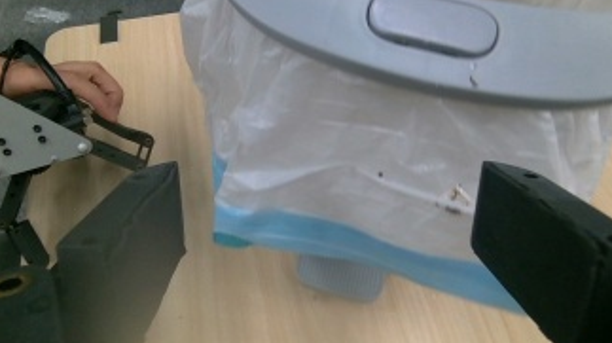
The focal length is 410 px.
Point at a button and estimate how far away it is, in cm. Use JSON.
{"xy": [432, 21], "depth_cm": 13.2}
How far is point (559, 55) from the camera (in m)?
0.13
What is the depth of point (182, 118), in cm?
41.8
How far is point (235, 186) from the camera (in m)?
0.18
